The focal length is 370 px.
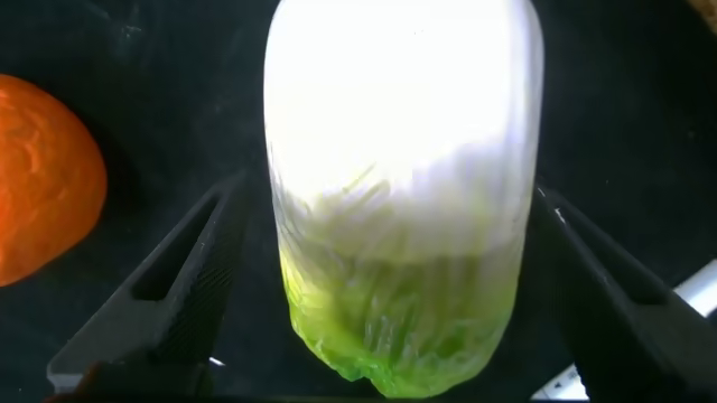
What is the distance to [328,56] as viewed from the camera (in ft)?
0.30

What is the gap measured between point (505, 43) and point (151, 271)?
0.10 m

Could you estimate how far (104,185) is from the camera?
0.14m

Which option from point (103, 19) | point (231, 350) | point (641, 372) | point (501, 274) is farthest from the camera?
point (231, 350)

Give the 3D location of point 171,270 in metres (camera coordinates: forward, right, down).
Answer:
(0.087, -0.044, 0.016)

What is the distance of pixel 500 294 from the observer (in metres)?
0.10

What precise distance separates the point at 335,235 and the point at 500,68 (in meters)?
0.06

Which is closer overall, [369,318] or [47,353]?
[369,318]

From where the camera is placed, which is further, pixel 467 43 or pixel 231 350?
pixel 231 350

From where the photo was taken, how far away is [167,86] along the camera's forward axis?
14.1 cm

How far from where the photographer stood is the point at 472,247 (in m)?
0.09

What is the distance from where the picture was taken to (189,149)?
0.499 feet

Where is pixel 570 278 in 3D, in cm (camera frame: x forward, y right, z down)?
(9.2, 5.4, 1.9)

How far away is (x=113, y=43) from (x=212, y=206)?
0.08 meters

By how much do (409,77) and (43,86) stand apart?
14.8 centimetres

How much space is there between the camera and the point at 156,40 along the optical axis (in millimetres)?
134

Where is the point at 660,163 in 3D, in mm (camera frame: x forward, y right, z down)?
(152, 129, -18)

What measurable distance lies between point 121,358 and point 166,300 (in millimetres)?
14

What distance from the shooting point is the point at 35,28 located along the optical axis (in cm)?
13.3

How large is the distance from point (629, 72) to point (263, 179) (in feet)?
0.49

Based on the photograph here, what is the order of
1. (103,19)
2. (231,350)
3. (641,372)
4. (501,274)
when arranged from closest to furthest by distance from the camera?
1. (641,372)
2. (501,274)
3. (103,19)
4. (231,350)

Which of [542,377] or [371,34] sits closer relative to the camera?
[371,34]

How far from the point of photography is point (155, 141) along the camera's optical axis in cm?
15.1
